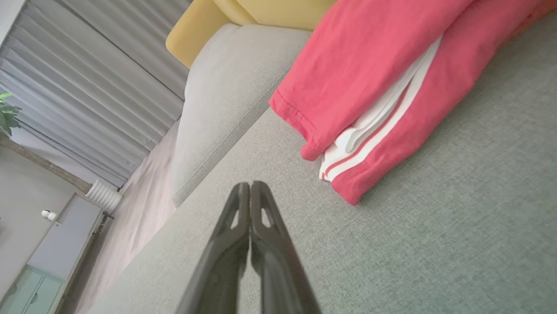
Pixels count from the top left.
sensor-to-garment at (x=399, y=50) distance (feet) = 0.7
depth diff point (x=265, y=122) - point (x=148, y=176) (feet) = -8.2
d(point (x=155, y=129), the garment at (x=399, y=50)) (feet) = 13.2
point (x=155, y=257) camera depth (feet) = 1.3
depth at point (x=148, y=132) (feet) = 12.5
